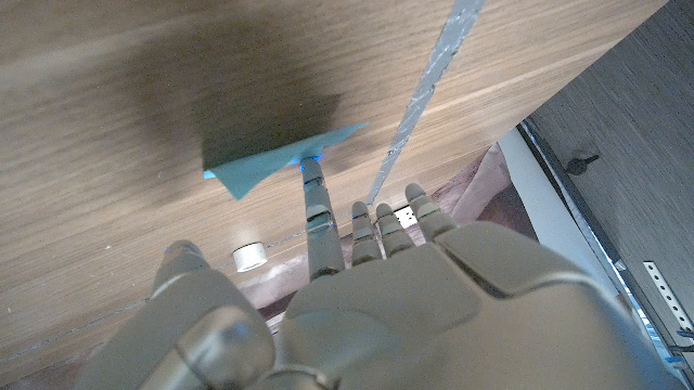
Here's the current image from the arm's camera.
1. Depth-wise, the spot at pixel <84, 303> or the spot at pixel <194, 37>: which comes first?
spot at pixel <194, 37>
2. How far is it from the spot at pixel <210, 103> over to the spot at pixel <219, 52>, in cm?
2.4
3. How far back from the lens is the spot at pixel <590, 153>, in cm?
124.1
